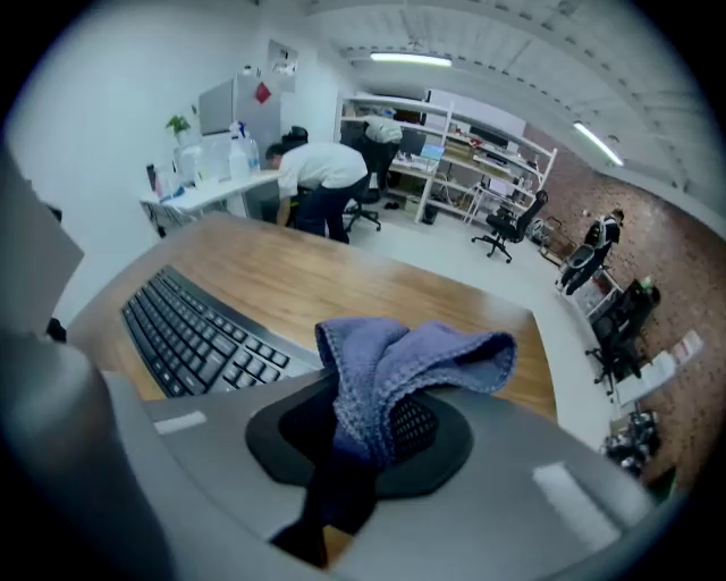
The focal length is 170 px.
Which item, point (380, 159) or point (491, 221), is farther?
point (491, 221)

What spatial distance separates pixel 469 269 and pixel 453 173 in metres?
2.833

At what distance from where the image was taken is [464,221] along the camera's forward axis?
2794mm

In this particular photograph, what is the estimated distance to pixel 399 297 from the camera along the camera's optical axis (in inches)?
11.11

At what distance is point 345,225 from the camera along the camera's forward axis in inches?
78.21

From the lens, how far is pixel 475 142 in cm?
196.5

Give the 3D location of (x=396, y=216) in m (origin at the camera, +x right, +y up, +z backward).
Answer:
(0.481, 1.036, -2.467)

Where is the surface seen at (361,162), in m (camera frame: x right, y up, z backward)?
(-0.022, 0.761, -0.937)

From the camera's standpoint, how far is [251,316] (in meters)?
0.217

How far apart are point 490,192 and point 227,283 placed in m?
3.215

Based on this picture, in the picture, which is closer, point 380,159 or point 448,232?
point 380,159

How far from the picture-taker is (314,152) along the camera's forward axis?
0.855 m

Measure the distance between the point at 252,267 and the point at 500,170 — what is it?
3.543 m

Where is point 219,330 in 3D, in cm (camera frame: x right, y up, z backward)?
(-17.9, -5.7, -16.9)

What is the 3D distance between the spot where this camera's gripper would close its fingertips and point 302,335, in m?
0.129

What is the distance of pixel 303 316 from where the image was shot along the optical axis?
0.762ft

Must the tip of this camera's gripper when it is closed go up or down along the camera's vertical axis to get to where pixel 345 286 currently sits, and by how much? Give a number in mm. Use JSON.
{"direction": "up", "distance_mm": 49}

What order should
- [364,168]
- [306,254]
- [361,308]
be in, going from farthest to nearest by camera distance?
[364,168] → [306,254] → [361,308]

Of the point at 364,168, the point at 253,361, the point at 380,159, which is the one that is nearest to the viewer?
the point at 253,361

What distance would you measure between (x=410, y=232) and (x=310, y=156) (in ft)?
5.202

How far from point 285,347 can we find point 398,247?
1.773 meters

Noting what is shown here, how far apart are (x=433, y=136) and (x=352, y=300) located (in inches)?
142.57

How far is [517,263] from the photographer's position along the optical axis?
204.3 cm

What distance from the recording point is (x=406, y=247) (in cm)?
184.1

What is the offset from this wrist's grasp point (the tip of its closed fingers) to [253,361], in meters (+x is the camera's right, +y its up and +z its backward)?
(-0.112, -0.029, -0.048)

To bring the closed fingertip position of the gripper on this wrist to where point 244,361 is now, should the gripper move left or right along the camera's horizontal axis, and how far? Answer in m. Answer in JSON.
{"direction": "left", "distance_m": 0.122}

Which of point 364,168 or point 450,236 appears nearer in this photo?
point 364,168
